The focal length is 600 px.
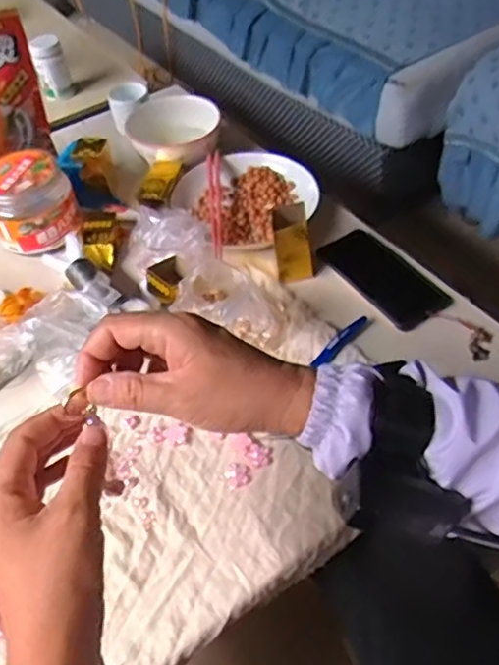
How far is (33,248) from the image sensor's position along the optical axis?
0.77 metres

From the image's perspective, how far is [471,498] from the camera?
14.27 inches

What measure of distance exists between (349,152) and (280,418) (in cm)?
113.5

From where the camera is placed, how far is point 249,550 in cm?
53.6

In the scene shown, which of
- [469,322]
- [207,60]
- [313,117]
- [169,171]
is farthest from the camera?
[207,60]

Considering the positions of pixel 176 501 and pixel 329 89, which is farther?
pixel 329 89

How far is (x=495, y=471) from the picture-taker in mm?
352

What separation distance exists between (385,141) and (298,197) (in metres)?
0.54

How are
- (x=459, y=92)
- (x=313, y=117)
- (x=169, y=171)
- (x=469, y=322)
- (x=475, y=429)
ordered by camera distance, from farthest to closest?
(x=313, y=117) > (x=459, y=92) > (x=169, y=171) > (x=469, y=322) > (x=475, y=429)

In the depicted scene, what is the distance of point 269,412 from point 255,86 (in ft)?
4.41

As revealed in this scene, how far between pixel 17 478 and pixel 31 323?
288 millimetres

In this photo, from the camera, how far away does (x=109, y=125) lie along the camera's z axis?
973 mm

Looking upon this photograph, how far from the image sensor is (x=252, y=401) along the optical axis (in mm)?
355

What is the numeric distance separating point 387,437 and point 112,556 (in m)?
0.30

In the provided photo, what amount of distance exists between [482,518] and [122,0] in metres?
1.97

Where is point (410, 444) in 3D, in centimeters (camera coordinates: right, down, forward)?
(9.5, 6.6, 35.8)

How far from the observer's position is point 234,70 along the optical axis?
1.56 meters

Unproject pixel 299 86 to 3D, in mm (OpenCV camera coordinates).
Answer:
(113, -559, 1333)

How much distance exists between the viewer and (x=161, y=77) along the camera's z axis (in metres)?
1.98

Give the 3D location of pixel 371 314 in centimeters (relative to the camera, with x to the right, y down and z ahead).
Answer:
(14.4, -2.1, 70.2)

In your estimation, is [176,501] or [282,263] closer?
[176,501]

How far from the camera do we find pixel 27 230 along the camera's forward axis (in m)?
0.75

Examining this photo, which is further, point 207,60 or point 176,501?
point 207,60
